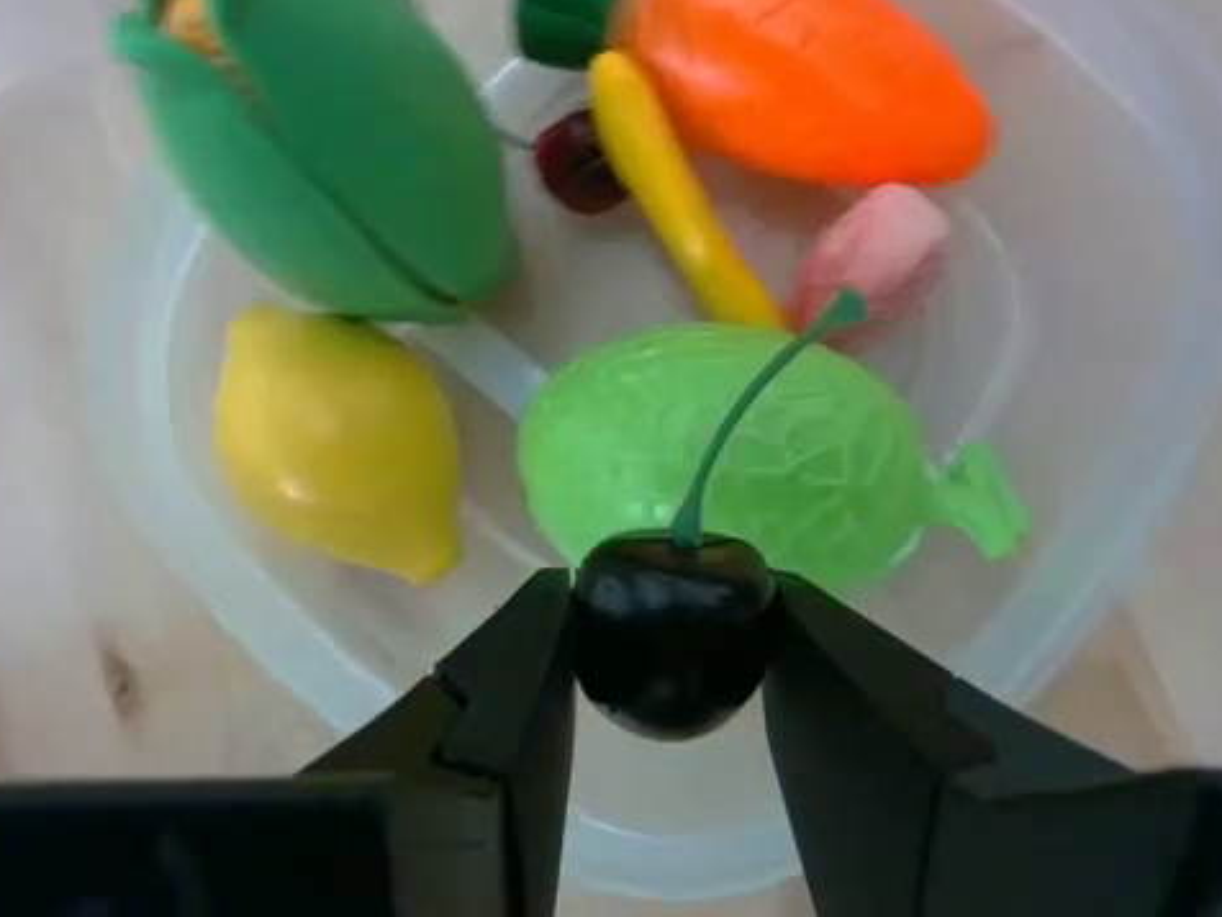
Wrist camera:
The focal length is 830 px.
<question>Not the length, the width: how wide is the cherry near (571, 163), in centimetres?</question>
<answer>1.5 cm</answer>
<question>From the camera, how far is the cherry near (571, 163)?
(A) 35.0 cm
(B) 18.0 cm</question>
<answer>(B)</answer>
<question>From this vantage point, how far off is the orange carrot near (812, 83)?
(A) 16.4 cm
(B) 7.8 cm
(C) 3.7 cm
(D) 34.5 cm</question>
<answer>(A)</answer>
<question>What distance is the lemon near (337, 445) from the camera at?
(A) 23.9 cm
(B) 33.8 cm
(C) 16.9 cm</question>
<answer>(C)</answer>
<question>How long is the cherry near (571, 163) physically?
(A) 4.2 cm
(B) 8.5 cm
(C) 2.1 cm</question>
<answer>(C)</answer>
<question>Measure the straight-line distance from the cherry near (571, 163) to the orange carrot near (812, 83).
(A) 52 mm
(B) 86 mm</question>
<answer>(A)</answer>
